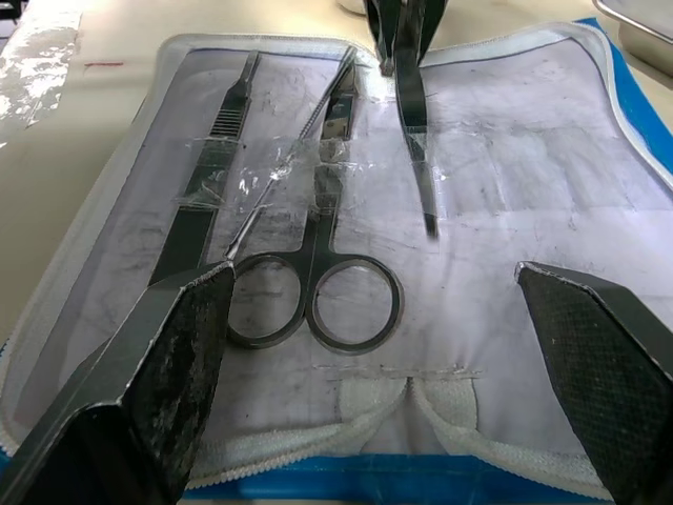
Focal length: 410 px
Of the flat forceps at pixel <204, 200> and the spot at pixel <618, 331>, the one farther from the camera is the flat forceps at pixel <204, 200>.
From the flat forceps at pixel <204, 200> to the scissors at pixel <321, 254> it is 0.039 m.
The camera's distance to the scissors at pixel <321, 254> comes out to 0.111 m.
Of the spot at pixel <455, 136> and the spot at pixel <292, 380>, the more remote from the camera is the spot at pixel <455, 136>.
The vector from the spot at pixel <455, 136> to the spot at pixel <517, 328> has a length of 0.070 m.
In this image, the spot at pixel <224, 66> is behind the spot at pixel <136, 133> by roughly 0.024 m.
The z-distance from the camera to the spot at pixel <517, 328> is 0.096 m.
